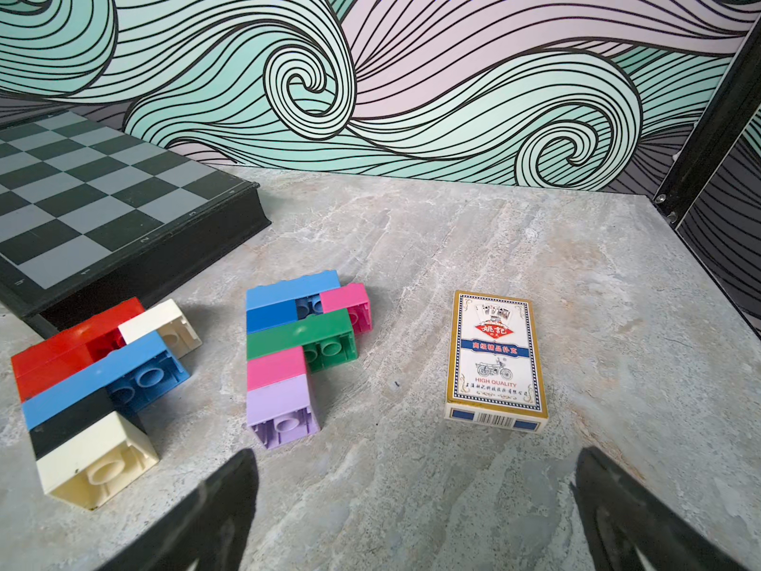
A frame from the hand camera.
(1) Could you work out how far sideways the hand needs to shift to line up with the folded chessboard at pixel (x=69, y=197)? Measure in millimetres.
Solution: 293 millimeters to the left.
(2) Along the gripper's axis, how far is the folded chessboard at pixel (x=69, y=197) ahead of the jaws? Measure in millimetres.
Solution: 208 millimeters.
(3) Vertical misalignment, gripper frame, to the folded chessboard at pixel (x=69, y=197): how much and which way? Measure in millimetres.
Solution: 26 millimeters up.
